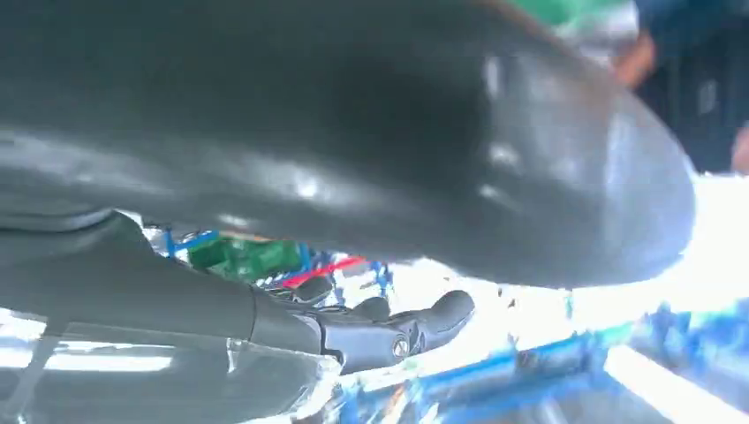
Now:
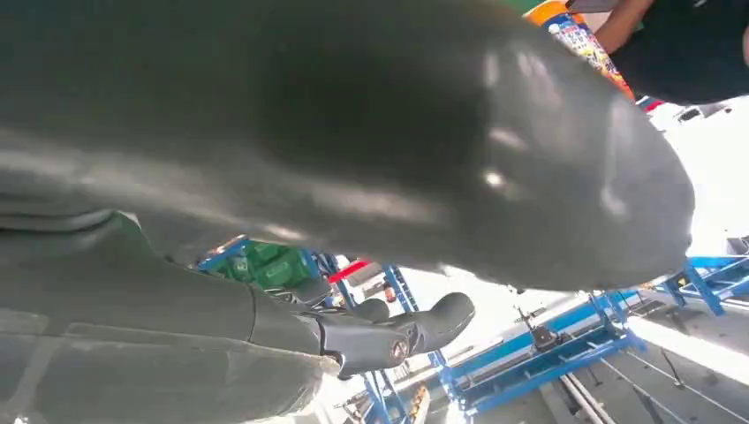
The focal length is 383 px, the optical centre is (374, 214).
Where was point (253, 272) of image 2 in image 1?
[248, 254]
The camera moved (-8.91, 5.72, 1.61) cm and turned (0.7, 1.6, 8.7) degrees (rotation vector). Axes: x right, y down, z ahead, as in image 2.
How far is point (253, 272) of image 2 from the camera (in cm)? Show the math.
Match in image 1: (248, 254)
Lens distortion: small
Without the rotation = (248, 254) rotated by (-0.7, -1.6, -8.7) degrees = (244, 279)
Disparity in x = 244 - 253 = -9 px, too small to triangulate
Estimated depth ≈ 326.9 cm
